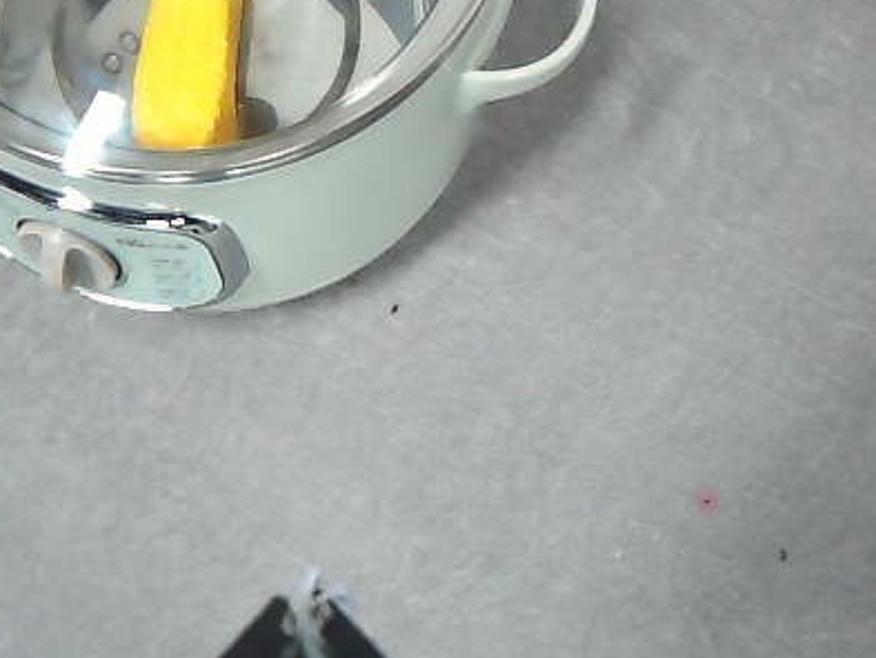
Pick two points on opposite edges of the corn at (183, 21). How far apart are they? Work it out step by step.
True size ~ 3.8 cm
Edges: (145, 19), (243, 26)
Apparent size = sqrt((243 - 145)**2 + (26 - 19)**2) = 98 px
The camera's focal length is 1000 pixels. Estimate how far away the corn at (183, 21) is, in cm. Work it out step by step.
Depth = focal length * true size / apparent size = 1000 * 3.8 / 98 = 38.8 cm
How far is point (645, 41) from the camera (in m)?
0.483
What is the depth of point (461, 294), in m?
0.455
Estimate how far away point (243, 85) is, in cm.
45.4
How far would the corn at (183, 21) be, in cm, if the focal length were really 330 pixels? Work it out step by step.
Depth = focal length * true size / apparent size = 330 * 3.8 / 98 = 12.8 cm
